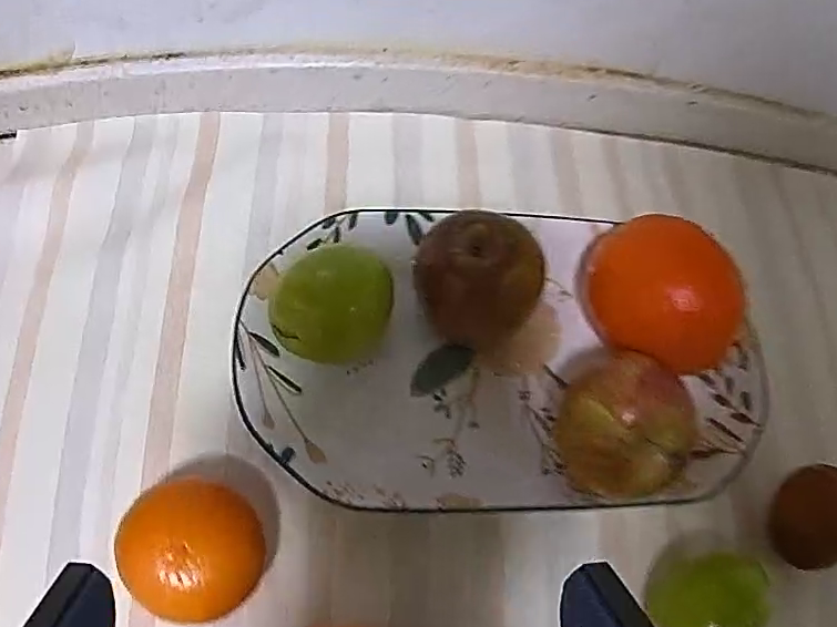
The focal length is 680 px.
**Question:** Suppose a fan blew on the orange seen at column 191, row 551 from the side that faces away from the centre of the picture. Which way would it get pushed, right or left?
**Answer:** right

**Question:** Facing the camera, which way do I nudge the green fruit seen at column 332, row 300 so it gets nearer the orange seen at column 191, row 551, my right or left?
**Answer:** right

